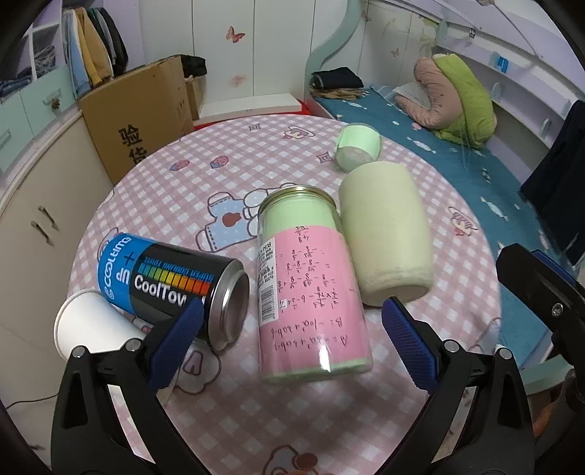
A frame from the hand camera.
**Question:** How wide must the gripper open to fit around the tall jar?
**Answer:** 6.1cm

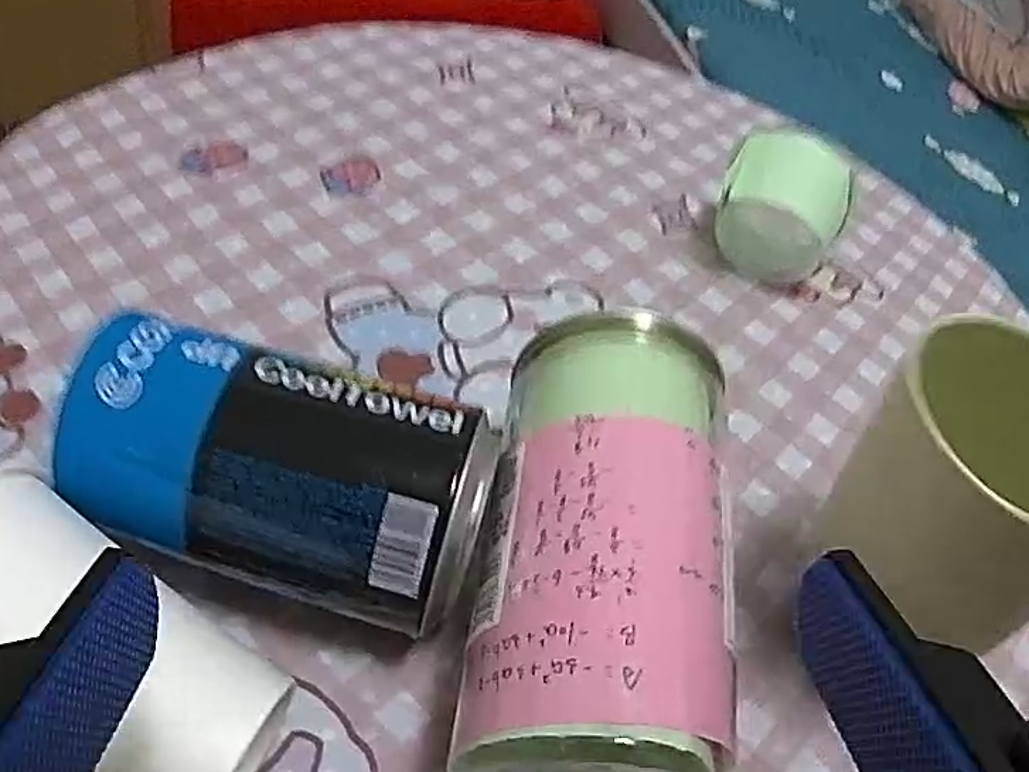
**Question:** How wide must the gripper open to fit around the blue can?
**Answer:** 5.9cm

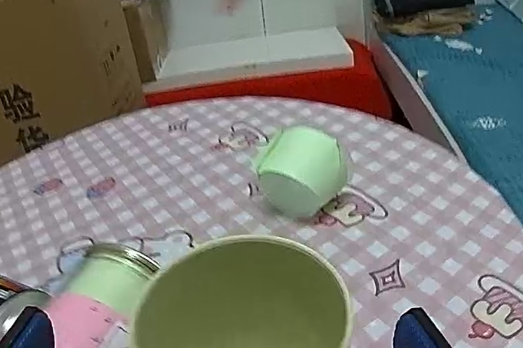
**Question:** How wide must the gripper open to fit around the small green cup located at column 304, row 169?
**Answer:** 6.8cm

